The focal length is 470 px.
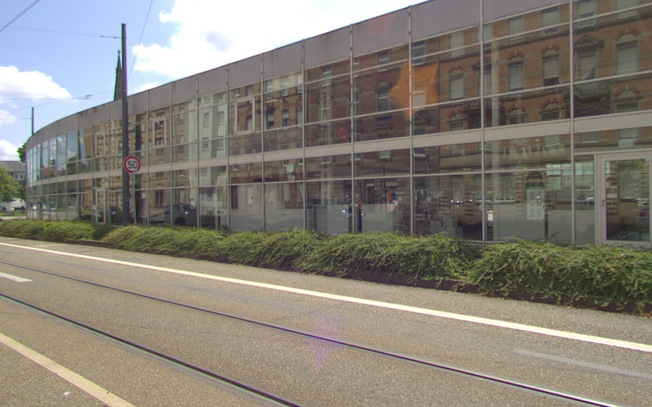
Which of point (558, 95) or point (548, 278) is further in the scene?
point (558, 95)

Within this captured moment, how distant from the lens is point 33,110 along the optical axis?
52.6 meters

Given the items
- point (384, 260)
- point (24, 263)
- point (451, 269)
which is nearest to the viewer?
point (451, 269)

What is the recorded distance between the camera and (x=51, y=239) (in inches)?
753

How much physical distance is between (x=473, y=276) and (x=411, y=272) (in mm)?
1070

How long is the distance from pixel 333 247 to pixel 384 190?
78.6 ft

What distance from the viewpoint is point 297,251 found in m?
10.3

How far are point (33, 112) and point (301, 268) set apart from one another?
55184mm

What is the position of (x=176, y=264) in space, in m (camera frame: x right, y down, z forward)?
(-3.74, 1.49, 11.59)

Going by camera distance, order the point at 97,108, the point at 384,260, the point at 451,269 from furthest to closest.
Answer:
the point at 97,108
the point at 384,260
the point at 451,269

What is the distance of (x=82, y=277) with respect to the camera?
9427 millimetres

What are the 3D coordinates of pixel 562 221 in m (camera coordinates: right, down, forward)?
(6.16, 0.44, 12.35)

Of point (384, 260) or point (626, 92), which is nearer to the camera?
point (384, 260)

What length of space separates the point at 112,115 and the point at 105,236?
35.8ft

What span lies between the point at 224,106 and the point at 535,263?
51.2ft

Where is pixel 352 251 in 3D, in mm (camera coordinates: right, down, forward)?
(528, 941, 9491)

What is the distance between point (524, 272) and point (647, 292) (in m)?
1.56

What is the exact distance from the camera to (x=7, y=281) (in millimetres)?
8962

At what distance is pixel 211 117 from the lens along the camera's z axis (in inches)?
810

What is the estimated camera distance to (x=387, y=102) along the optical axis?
69.4 feet

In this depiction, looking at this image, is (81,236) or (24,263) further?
(81,236)

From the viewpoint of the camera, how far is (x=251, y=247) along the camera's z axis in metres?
11.3

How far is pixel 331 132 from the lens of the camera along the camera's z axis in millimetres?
17429
